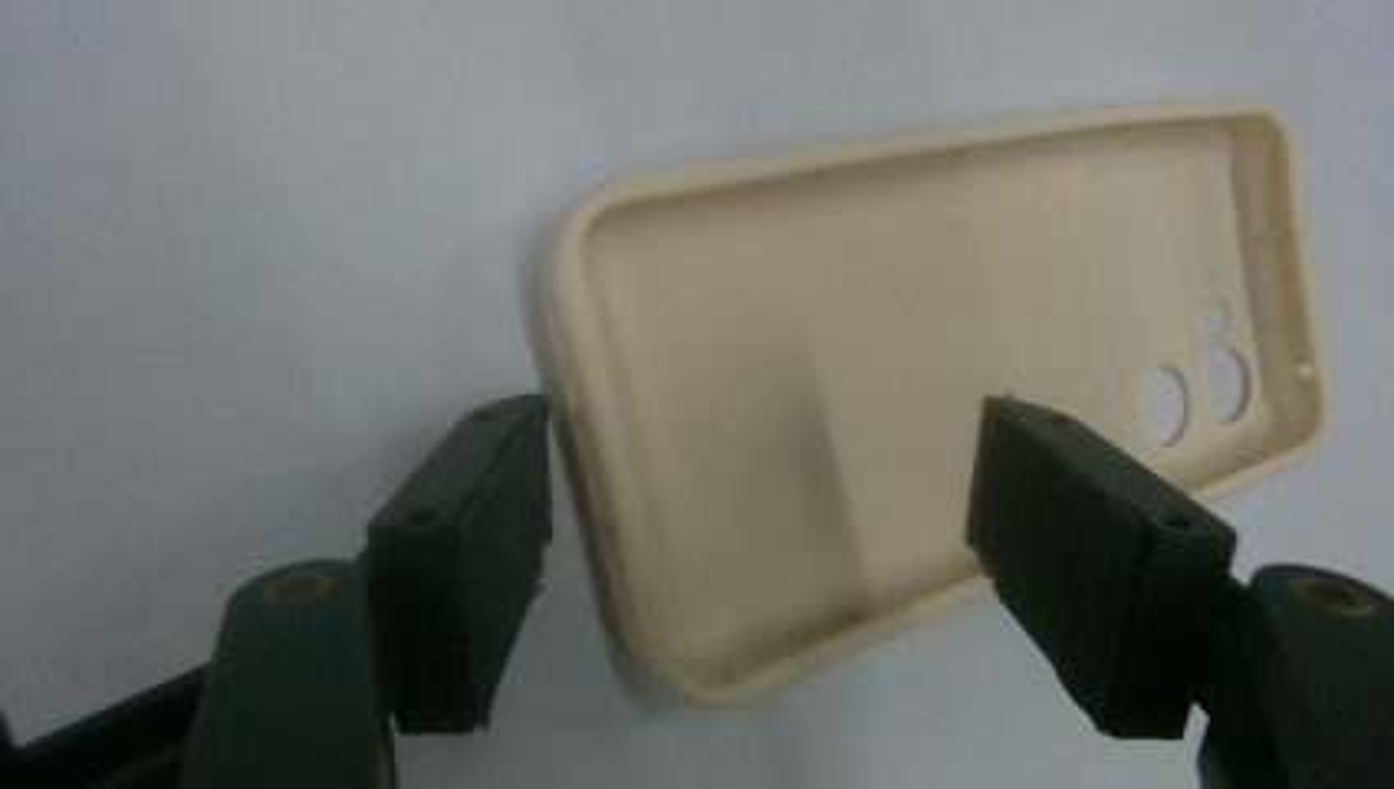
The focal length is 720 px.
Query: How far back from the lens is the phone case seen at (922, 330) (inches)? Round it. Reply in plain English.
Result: Along the camera's viewing axis, the phone case seen at (922, 330) is 6 in out.
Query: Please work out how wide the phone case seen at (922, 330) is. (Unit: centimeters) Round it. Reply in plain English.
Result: For the phone case seen at (922, 330), the width is 9 cm.
